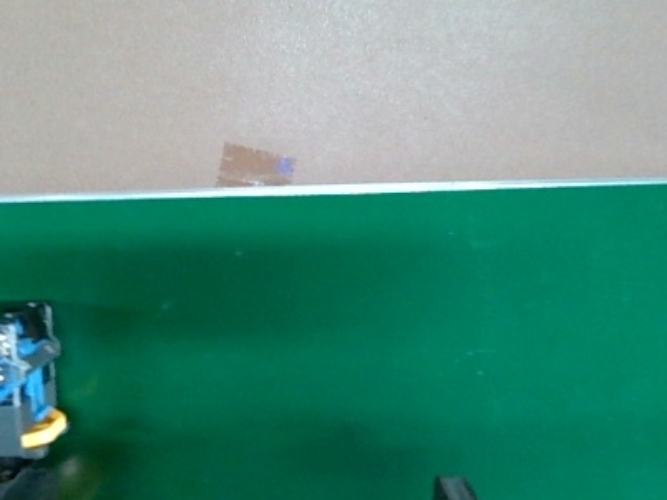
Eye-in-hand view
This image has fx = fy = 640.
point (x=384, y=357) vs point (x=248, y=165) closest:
point (x=384, y=357)
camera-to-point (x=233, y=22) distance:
249 millimeters
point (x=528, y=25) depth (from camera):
255 millimeters
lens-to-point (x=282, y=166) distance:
258 millimeters
